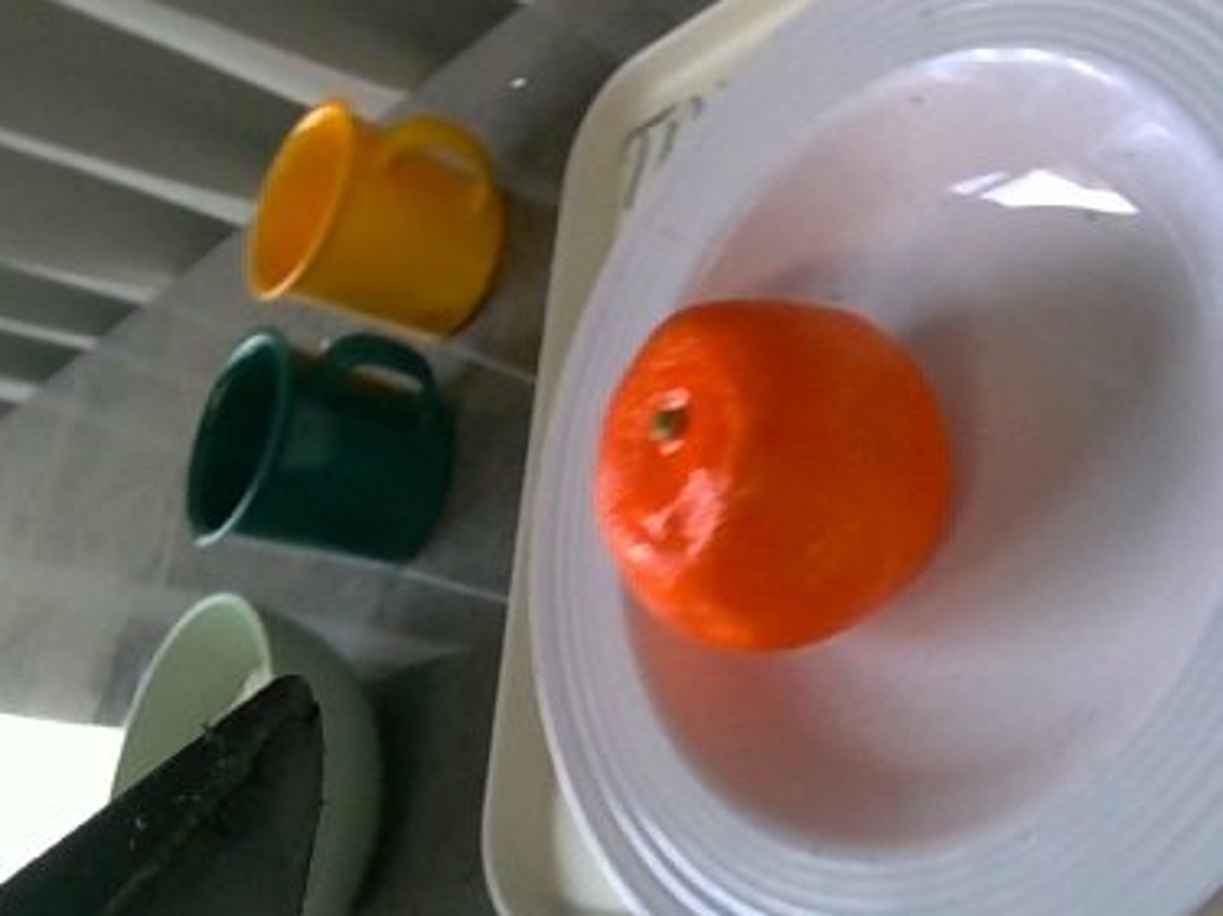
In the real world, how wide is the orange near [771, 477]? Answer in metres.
0.072
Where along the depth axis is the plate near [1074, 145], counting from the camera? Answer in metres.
0.265
